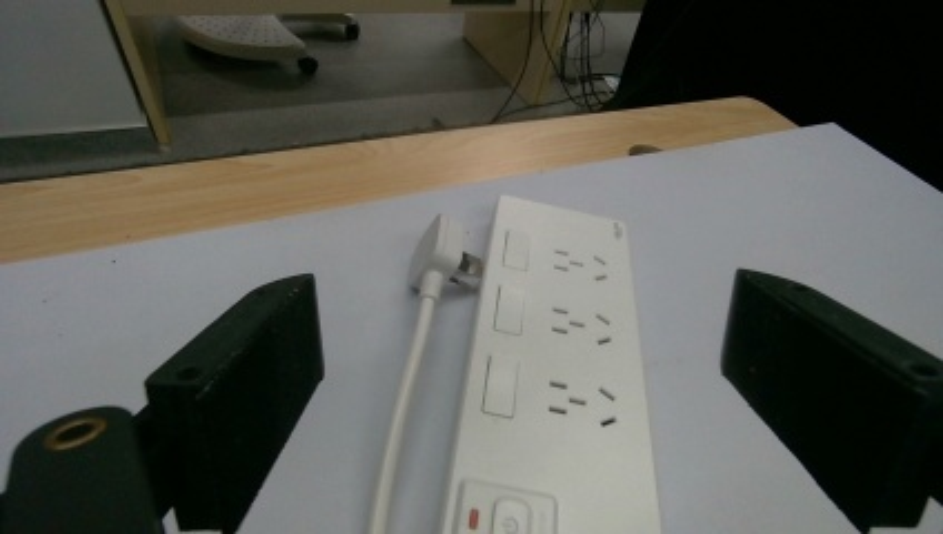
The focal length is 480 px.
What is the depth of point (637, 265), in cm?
32.3
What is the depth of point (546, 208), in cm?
31.0
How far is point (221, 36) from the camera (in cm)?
153.3
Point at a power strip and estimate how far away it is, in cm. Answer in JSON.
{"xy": [557, 368], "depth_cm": 22.8}
